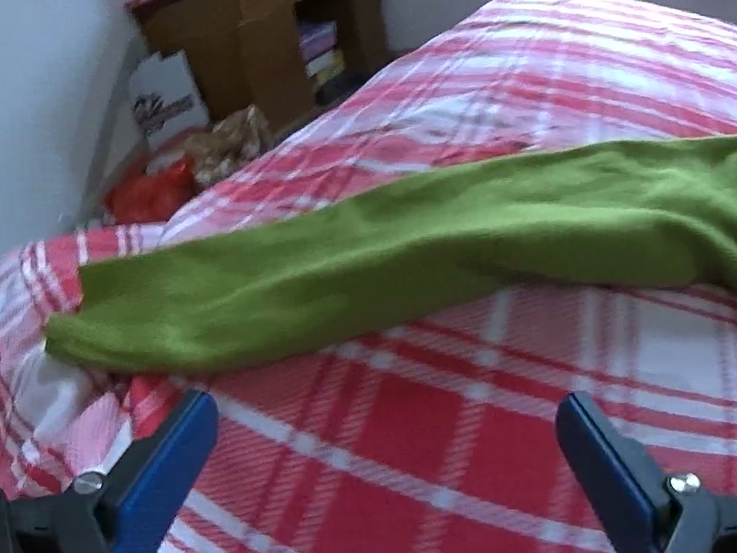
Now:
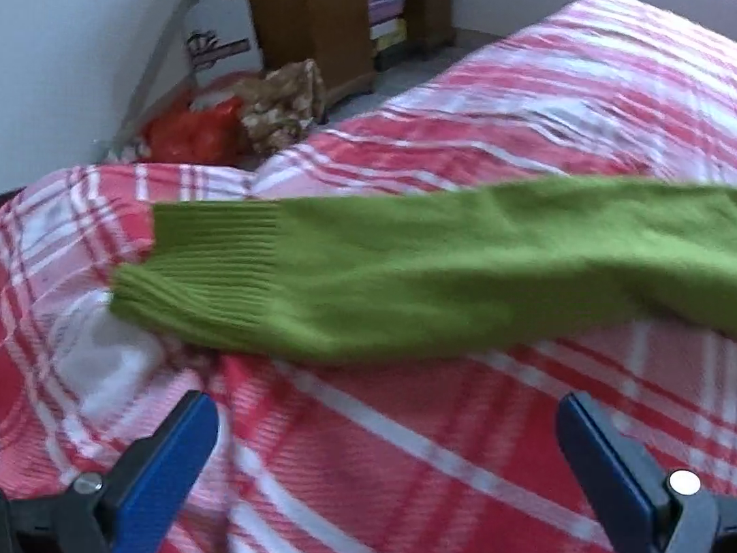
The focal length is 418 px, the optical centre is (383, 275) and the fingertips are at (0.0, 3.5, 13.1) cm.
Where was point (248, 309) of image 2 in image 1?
[149, 337]
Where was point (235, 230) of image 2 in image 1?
[141, 276]
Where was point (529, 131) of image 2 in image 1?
[401, 138]
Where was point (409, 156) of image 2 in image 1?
[294, 185]
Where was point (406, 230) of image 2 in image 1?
[275, 251]
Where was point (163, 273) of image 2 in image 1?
[87, 319]
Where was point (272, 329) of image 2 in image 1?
[168, 351]
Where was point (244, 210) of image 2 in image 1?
[147, 259]
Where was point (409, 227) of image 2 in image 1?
[277, 247]
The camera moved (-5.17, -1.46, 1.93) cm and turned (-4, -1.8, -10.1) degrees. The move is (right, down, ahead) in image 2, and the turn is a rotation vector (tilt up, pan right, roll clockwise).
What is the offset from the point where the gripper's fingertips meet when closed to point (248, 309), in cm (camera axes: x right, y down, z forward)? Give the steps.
Match in image 1: (149, 337)
Lens distortion: too large to triangulate
Estimated depth ≈ 14.8 cm
Right of the camera ≈ -5.0 cm
Down from the camera ≈ 1.2 cm
Offset = (right, down, depth) − fingertips = (-5.0, 1.2, 14.8) − (0.0, 3.5, 13.1) = (-5.0, -2.3, 1.7) cm
If I closed now, would that point be between the fingertips? no
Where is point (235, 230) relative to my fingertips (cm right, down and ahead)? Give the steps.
Match in image 1: (141, 276)
Lens distortion: too large to triangulate
Estimated depth ≈ 17.5 cm
Right of the camera ≈ -6.5 cm
Down from the camera ≈ -2.0 cm
Offset = (right, down, depth) − fingertips = (-6.5, -2.0, 17.5) − (0.0, 3.5, 13.1) = (-6.5, -5.5, 4.4) cm
If I closed now, would that point be between the fingertips? no
